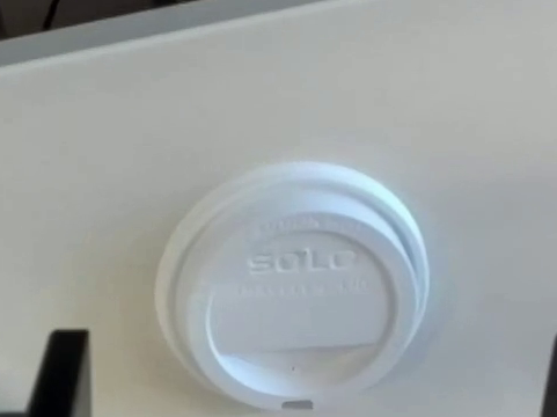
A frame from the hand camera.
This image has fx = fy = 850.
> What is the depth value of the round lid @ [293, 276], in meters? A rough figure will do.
0.28m
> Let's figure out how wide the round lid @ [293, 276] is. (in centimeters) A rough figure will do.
9cm
